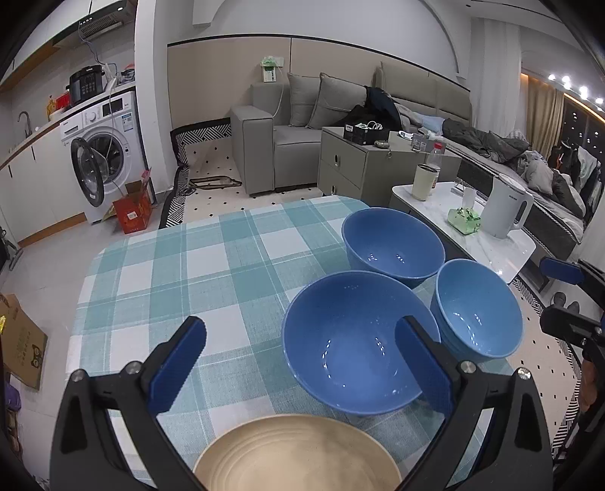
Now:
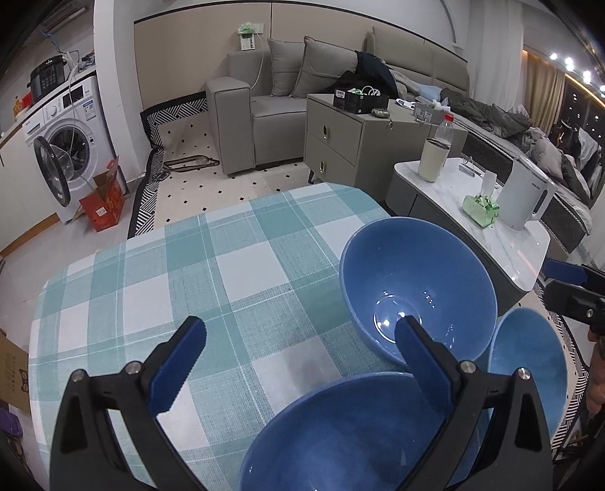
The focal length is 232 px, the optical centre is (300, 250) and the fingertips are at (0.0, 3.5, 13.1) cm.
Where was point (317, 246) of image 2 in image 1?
[329, 232]
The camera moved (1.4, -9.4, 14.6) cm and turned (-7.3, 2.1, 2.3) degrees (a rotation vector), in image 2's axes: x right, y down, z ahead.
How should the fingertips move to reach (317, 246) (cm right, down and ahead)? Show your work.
Match in image 1: (329, 232)
Lens distortion: small
Corrected for the turn = (329, 232) rotated by (7.3, -2.1, -2.3) degrees = (319, 201)
Shift in y = 201 - 246 = -45 px
Pixels from centre = 201 - 250 = -49 px
Depth = (focal length * move down - pixels from centre * move ahead) / shift = (232 * (-9.4) - (-49) * 14.6) / (-45) = (-2180.8 - (-715.4)) / (-45) = -1465.4 / (-45) = 32.6 cm
Right of the camera = (x - centre x) * depth / focal length = (317 - 300) * 32.6 / 232 = 2.4 cm
Down from the camera = (y - centre y) * depth / focal length = (246 - 250) * 32.6 / 232 = -0.6 cm
From the fingertips = (right, down, depth) - fingertips = (2.4, -0.6, 32.6) - (0.0, 3.5, 13.1) = (2.4, -4.1, 19.5) cm
Between the fingers? no
